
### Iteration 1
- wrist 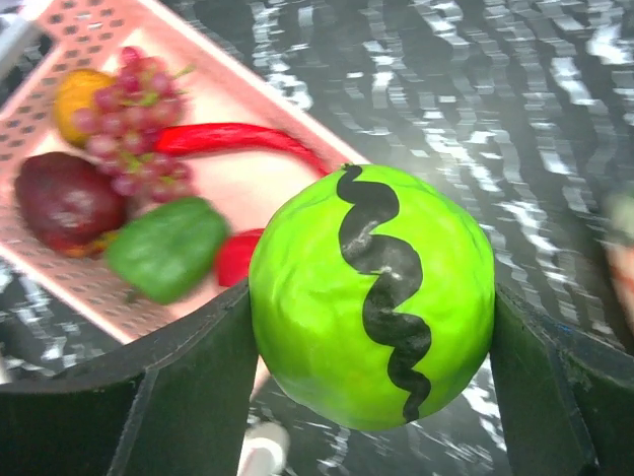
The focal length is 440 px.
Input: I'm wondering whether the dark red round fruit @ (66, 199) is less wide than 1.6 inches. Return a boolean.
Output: False
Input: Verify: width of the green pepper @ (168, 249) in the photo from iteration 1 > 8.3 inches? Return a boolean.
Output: False

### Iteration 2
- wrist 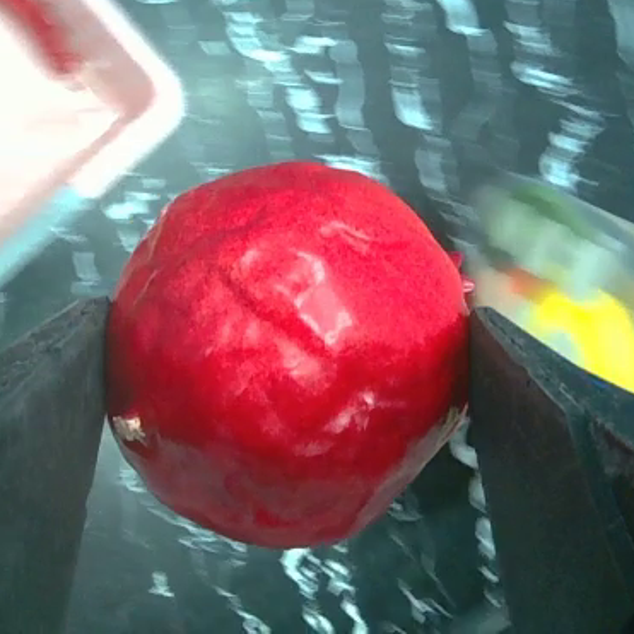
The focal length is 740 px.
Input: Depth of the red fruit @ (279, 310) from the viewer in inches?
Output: 4.7
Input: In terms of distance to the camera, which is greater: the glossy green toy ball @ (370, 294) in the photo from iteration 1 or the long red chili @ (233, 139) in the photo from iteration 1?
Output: long red chili
